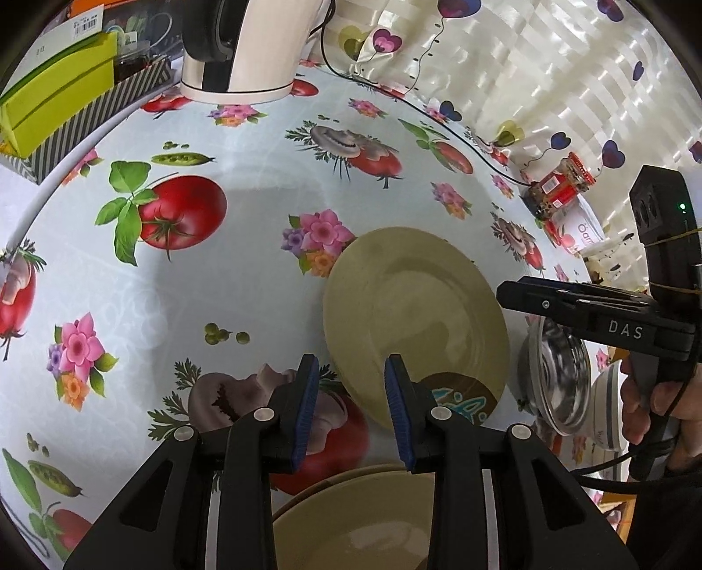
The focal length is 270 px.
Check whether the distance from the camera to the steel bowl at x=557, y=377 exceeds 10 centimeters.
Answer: yes
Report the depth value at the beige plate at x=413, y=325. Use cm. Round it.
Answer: 17 centimeters
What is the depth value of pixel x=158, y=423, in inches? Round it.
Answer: 4 inches
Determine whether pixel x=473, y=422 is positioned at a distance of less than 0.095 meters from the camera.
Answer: no
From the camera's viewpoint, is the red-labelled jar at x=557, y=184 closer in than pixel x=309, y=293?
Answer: no
